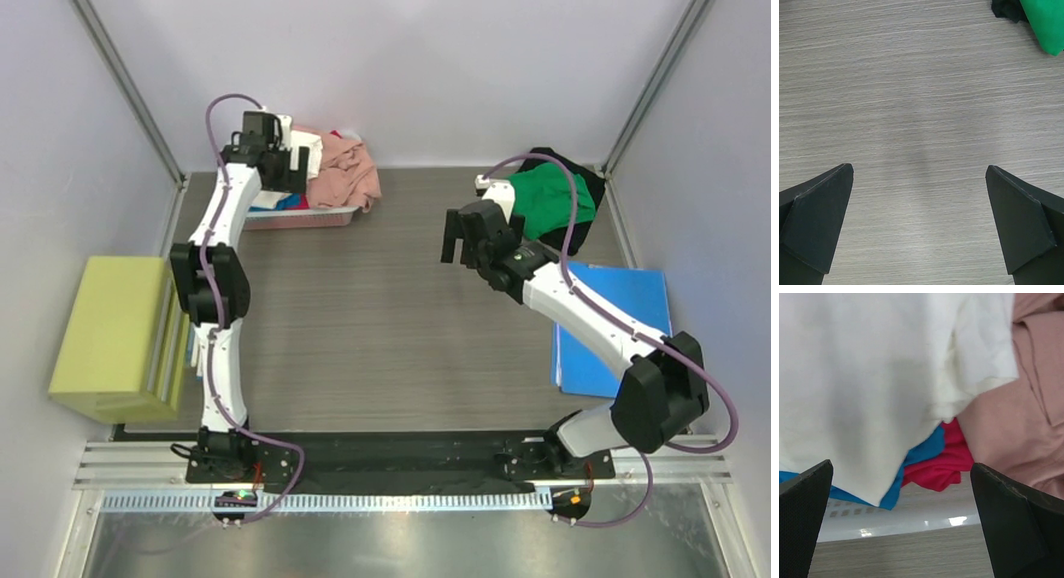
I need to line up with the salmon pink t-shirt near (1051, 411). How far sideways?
Right: 110 mm.

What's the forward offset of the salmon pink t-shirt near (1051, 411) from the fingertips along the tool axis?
43 mm.

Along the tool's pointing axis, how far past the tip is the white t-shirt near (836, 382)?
45 mm.

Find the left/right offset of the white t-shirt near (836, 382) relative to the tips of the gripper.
Left: 44 mm.

